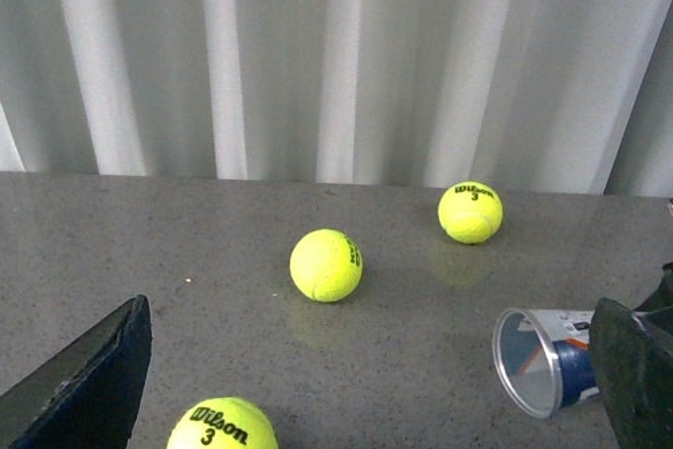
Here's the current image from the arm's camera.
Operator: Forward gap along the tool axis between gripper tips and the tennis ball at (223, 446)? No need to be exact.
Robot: Approx. 12 cm.
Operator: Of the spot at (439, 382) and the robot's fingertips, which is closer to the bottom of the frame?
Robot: The spot at (439, 382).
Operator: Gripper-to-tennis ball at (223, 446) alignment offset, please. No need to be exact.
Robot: Left: 6 cm, down: 20 cm.
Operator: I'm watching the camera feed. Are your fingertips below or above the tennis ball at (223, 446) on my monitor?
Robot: Above.
